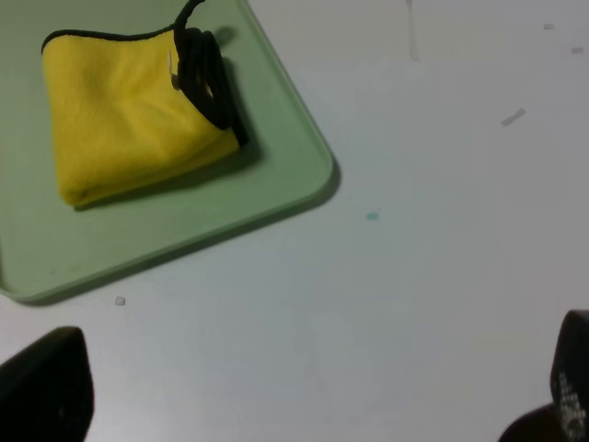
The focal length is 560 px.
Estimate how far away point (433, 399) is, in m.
0.351
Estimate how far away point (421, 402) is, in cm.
35.0
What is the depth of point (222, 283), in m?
0.404
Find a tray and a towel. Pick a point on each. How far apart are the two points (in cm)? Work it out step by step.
Tray: pixel (275, 138), depth: about 47.0 cm
Towel: pixel (128, 114), depth: about 44.1 cm
Gap across the image: about 11.5 cm
Depth gap = 47.0 - 44.1 = 2.9 cm
Distance = sqrt(gap across the image^2 + depth gap^2) = sqrt(11.5^2 + 2.9^2) = 11.9 cm
